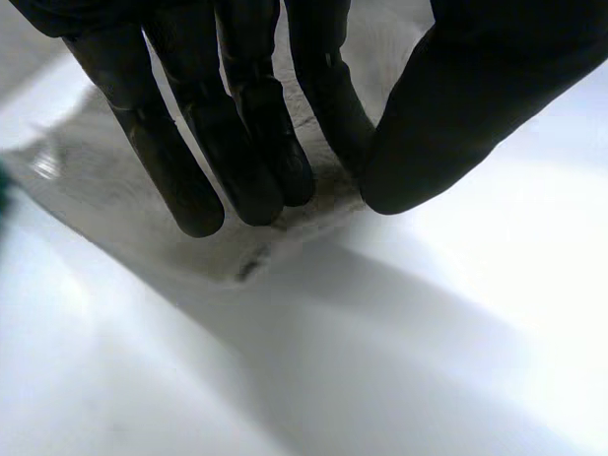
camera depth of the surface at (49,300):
0.237 meters
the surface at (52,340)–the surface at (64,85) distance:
0.426 meters
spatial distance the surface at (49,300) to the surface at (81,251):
0.037 meters
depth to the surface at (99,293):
0.229 meters
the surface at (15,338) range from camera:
0.225 meters
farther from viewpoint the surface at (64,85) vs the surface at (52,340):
The surface at (64,85)
